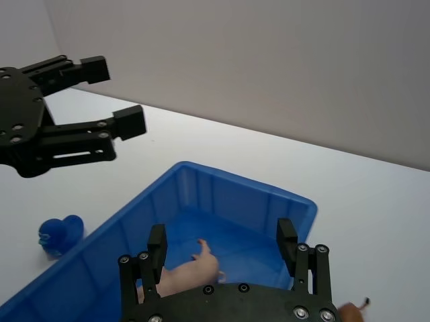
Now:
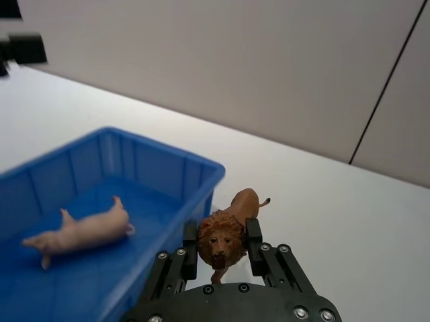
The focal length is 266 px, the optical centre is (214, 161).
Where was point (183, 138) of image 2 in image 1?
[250, 157]
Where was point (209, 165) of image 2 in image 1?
[299, 202]
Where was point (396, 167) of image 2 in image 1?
out of view
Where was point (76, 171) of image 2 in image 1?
[158, 211]
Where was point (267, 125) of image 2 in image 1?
[339, 135]
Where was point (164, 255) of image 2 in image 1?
on the gripper
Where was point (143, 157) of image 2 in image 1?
[221, 192]
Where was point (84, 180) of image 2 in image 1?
[165, 218]
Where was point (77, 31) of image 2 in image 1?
[133, 54]
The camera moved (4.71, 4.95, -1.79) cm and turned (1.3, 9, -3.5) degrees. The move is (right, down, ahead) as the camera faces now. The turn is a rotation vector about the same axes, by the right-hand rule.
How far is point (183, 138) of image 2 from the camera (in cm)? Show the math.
In image 1: (250, 157)
Lens distortion: small
Without the rotation = (250, 157) rotated by (-1.3, -9, 3.5) degrees = (208, 164)
Parallax in y = 164 - 138 = 26 px
Pixels from centre = 164 - 161 = 3 px
Depth = (focal length · move down - pixels from centre · move ahead) / parallax = (266 · 4.95 - 3 · (-1.79)) / 26 = (1316.7 - (-5.37)) / 26 = 1322.07 / 26 = 50.8 cm
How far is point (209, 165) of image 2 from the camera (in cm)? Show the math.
In image 1: (299, 202)
Lens distortion: small
Without the rotation = (299, 202) rotated by (-1.3, -9, 3.5) degrees = (252, 210)
Parallax in y = 210 - 165 = 45 px
Pixels from centre = 210 - 161 = 49 px
Depth = (focal length · move down - pixels from centre · move ahead) / parallax = (266 · 4.95 - 49 · (-1.79)) / 45 = (1316.7 - (-87.71)) / 45 = 1404.41 / 45 = 31.2 cm
